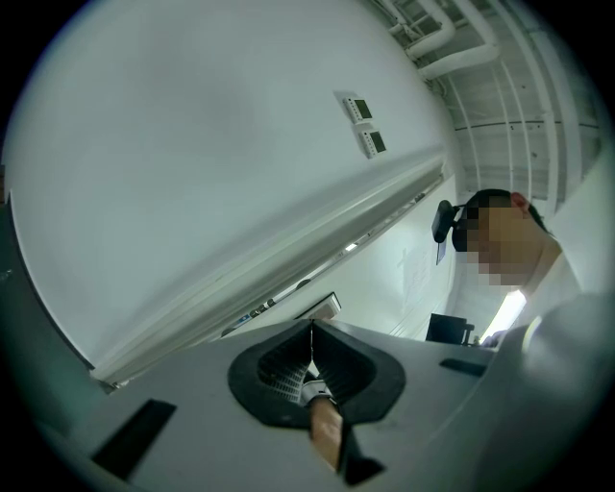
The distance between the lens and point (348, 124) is 0.32 metres.
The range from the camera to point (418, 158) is 0.44 metres.
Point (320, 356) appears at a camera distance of 0.09 metres.
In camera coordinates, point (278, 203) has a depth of 0.30 metres.
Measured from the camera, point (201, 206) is 0.24 metres away.
